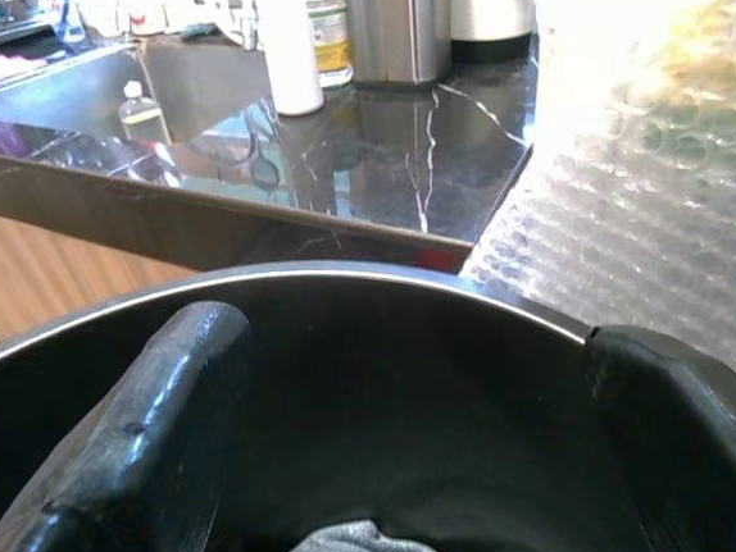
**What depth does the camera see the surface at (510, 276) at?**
8.1 inches.

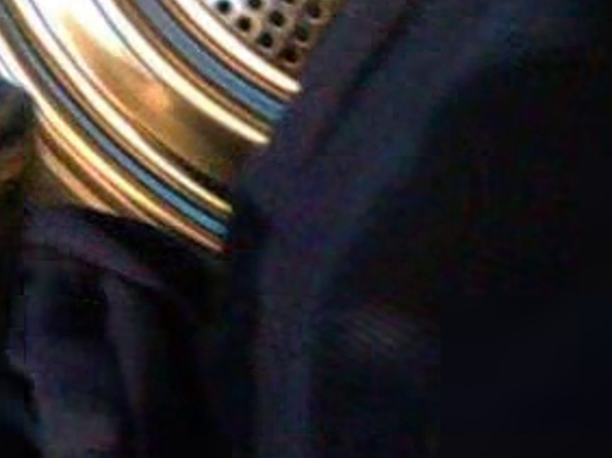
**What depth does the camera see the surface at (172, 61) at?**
16.7 inches.

